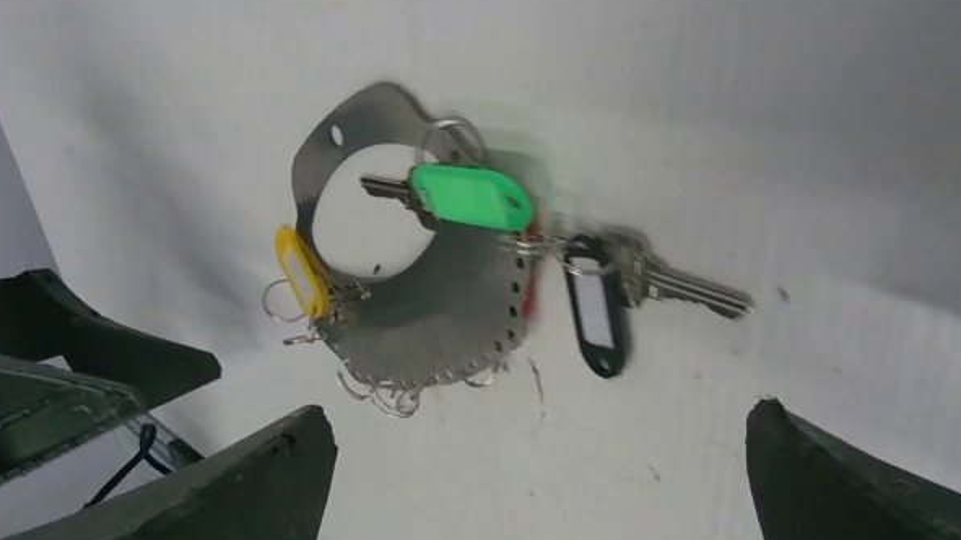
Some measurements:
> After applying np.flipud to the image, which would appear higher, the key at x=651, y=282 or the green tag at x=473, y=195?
the key
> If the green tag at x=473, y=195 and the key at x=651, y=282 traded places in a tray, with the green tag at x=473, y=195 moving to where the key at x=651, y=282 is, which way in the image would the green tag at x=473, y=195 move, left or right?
right
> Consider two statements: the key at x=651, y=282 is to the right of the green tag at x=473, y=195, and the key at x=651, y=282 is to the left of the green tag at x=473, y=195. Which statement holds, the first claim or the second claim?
the first claim
